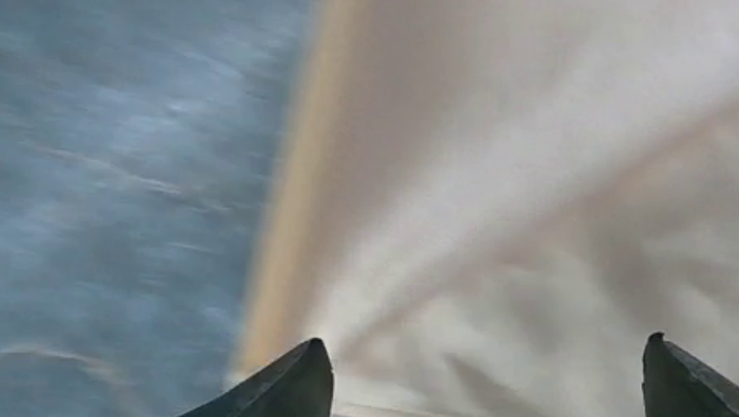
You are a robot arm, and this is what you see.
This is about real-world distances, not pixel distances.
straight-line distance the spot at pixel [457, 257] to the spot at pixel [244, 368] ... 75 mm
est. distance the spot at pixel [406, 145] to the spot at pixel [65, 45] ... 100 mm
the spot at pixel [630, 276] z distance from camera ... 216 mm
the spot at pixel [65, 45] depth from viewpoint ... 225 mm
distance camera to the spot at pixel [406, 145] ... 218 mm
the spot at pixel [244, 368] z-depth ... 230 mm
